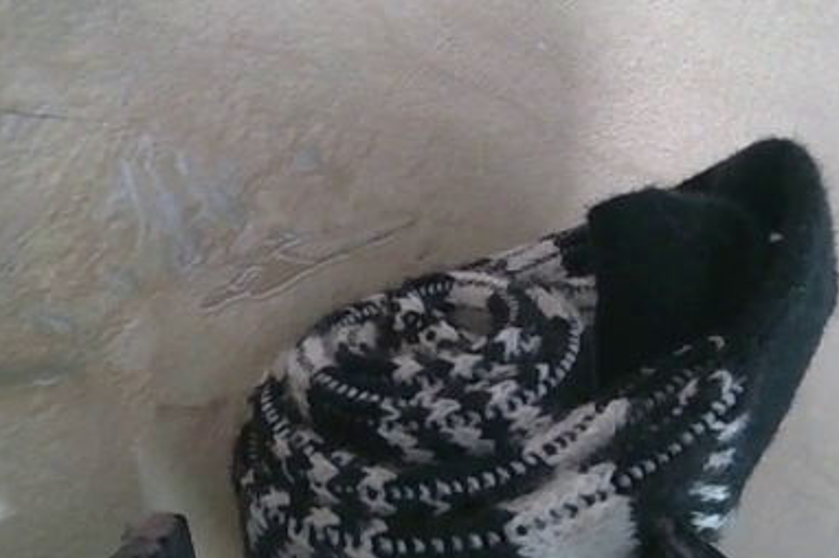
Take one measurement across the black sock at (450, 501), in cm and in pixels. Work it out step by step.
Real span ≈ 5.5 cm
Endpoints: (241, 532), (761, 455)
Apparent span = √((761 - 241)² + (532 - 455)²) = 526 px
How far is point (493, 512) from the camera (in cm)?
7.7
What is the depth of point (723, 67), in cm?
15.5
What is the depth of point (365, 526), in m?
0.079
